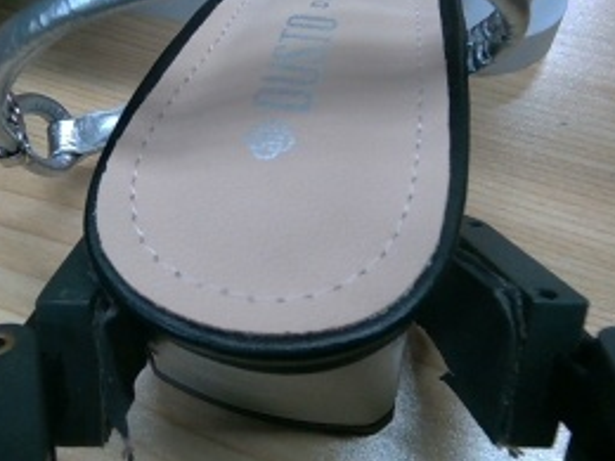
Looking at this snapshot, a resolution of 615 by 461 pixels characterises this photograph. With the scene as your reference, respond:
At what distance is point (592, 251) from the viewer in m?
0.125

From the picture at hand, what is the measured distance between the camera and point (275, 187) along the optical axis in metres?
0.063

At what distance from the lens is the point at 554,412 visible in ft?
0.228

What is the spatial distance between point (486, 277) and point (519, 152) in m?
0.078

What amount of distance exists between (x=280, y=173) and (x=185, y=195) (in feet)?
0.039

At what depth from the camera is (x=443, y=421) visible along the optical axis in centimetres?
10.5

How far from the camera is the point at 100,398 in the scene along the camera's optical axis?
0.203 ft

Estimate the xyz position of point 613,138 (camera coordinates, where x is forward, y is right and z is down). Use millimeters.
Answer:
(143, 78, -24)

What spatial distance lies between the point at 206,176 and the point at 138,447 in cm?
6.5

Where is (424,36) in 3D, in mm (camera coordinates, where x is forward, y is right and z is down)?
(79, 17, -29)

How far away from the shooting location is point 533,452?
99mm

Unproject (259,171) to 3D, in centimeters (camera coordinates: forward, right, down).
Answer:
(6.4, -0.6, -0.7)

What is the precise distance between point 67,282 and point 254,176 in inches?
1.10

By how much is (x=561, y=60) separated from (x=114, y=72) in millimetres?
135

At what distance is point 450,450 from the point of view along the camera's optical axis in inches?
4.01

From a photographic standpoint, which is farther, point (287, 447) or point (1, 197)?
point (1, 197)

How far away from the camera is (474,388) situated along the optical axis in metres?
0.077

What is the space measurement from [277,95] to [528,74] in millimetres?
111

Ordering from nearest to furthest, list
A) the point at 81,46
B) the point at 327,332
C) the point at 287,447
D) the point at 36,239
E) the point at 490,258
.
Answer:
the point at 327,332
the point at 490,258
the point at 287,447
the point at 36,239
the point at 81,46

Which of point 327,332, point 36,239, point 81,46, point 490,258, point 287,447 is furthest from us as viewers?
point 81,46

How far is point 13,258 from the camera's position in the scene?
4.78 inches

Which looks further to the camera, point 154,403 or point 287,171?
point 154,403

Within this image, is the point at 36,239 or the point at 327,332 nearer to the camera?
the point at 327,332
